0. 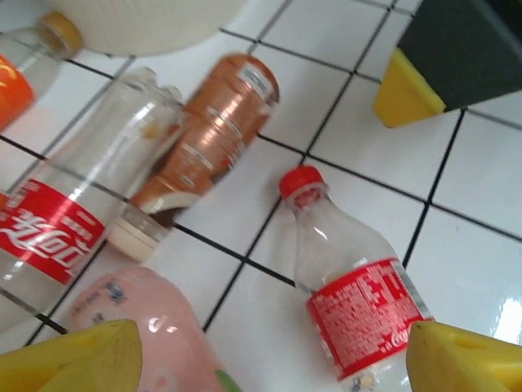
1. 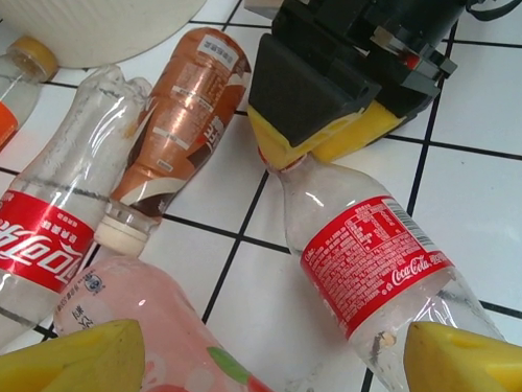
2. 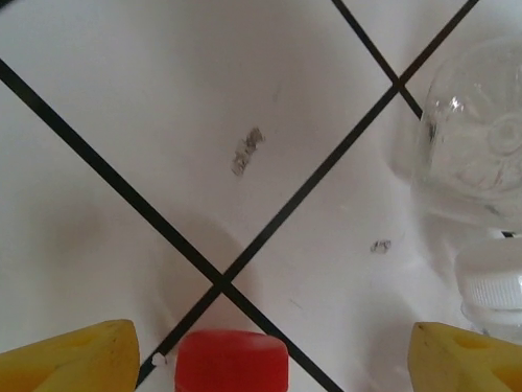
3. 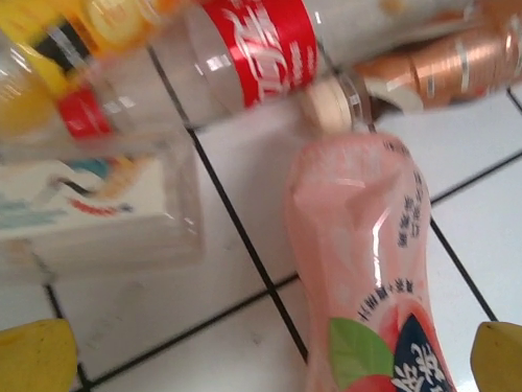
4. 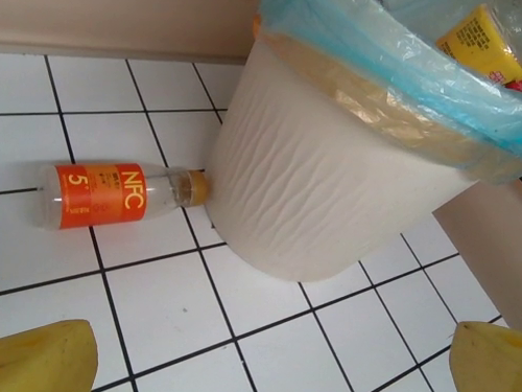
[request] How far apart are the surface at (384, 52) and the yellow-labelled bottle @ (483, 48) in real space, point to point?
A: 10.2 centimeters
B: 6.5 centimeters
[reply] A
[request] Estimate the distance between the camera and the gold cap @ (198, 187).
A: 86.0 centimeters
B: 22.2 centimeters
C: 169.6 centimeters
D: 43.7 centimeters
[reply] D
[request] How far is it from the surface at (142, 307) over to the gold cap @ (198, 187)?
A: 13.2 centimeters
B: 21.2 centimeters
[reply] A
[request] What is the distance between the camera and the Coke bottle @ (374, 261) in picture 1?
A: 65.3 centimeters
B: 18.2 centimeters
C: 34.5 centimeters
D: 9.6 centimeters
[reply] B
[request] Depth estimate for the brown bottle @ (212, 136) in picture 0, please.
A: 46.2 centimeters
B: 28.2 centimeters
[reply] B
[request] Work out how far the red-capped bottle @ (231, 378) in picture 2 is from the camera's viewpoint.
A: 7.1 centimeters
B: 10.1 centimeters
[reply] B
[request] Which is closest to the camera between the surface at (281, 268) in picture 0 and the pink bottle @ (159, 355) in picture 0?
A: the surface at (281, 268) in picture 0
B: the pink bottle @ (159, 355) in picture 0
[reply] B
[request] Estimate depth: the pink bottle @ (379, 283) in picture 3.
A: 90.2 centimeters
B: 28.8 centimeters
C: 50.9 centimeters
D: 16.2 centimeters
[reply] D
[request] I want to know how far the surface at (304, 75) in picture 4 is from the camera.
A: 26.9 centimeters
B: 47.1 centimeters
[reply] A
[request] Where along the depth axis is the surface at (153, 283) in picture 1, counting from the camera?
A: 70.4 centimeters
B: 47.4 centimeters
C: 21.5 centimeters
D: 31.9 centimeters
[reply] C
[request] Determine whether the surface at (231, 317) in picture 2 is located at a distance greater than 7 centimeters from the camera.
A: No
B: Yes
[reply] B
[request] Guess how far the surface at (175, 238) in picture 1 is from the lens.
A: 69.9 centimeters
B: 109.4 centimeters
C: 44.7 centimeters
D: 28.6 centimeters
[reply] D
